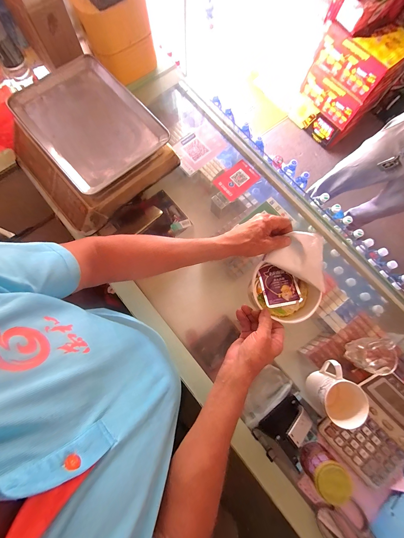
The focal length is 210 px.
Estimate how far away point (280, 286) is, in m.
0.435
